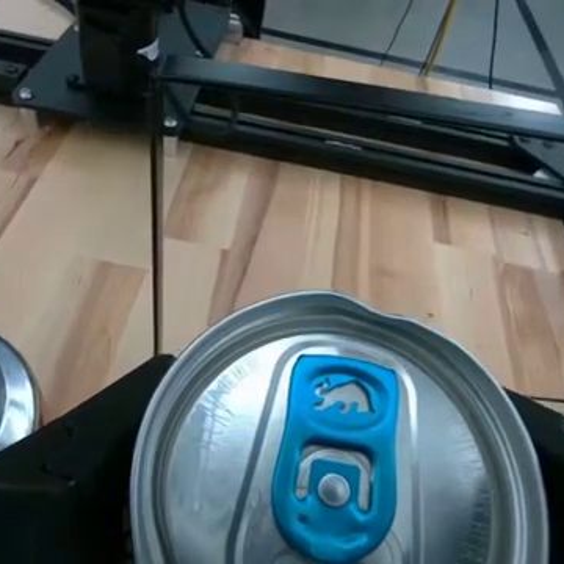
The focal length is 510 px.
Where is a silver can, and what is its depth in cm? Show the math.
Pixel: (337, 448)
Opposite edges: (141, 428), (523, 426)
Span in the image = √((523 - 141)² + (428 - 426)²) = 382 px
True span ≈ 5.3 cm
Distance = focal length · true span / span in the image = 510 · 5.3 / 382 = 7.1 cm
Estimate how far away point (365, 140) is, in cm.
40.1
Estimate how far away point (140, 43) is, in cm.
35.2
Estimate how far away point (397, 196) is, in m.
0.38
